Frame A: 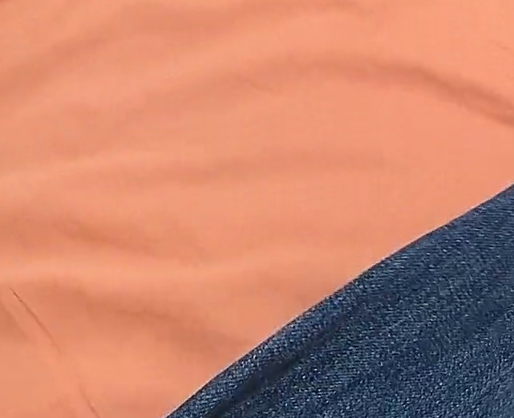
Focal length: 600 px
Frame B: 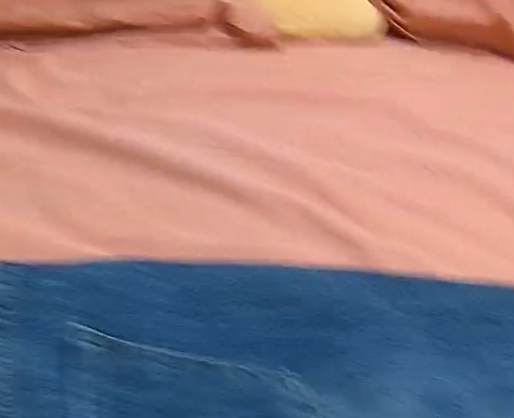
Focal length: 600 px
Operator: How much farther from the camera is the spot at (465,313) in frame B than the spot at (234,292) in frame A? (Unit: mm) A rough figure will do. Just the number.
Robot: 150
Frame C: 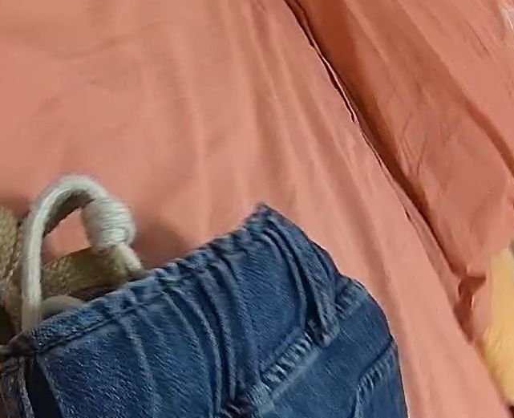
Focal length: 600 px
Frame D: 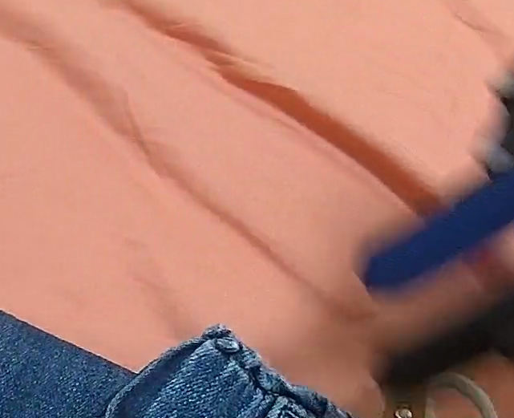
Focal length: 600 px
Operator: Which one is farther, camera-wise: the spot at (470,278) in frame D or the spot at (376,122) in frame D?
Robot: spot at (376,122) in frame D
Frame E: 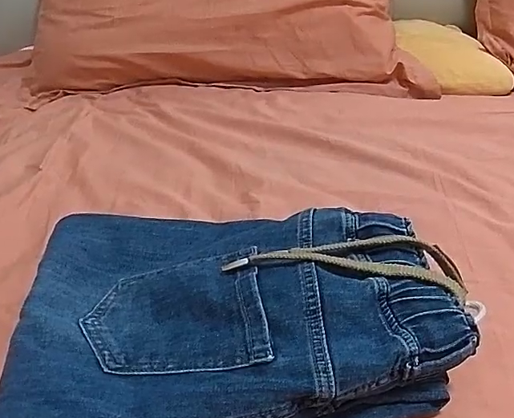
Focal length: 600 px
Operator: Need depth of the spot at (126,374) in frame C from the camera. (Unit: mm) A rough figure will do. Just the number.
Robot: 152
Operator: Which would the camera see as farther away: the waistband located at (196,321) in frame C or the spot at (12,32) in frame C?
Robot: spot at (12,32) in frame C
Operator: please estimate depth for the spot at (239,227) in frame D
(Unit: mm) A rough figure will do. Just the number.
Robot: 242
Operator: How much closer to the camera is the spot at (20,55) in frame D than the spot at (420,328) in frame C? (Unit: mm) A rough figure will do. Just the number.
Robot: 251
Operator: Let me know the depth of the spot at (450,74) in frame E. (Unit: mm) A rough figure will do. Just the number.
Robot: 985
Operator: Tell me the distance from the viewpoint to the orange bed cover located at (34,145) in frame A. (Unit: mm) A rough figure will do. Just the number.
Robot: 300
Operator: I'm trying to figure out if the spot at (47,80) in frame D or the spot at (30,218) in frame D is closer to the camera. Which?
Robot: spot at (30,218) in frame D
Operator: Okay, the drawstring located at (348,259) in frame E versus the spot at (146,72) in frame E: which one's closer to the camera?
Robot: drawstring located at (348,259) in frame E
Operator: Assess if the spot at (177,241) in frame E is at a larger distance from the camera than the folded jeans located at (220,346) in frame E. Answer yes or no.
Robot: Yes.
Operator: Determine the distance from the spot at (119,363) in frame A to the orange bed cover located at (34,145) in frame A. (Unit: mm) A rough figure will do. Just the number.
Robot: 149
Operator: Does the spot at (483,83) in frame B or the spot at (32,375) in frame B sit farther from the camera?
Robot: spot at (483,83) in frame B
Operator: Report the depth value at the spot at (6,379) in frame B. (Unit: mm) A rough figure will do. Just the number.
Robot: 244
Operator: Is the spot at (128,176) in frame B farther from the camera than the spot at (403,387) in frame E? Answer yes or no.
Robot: Yes.
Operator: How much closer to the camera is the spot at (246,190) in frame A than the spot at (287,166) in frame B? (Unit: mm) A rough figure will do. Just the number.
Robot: 247
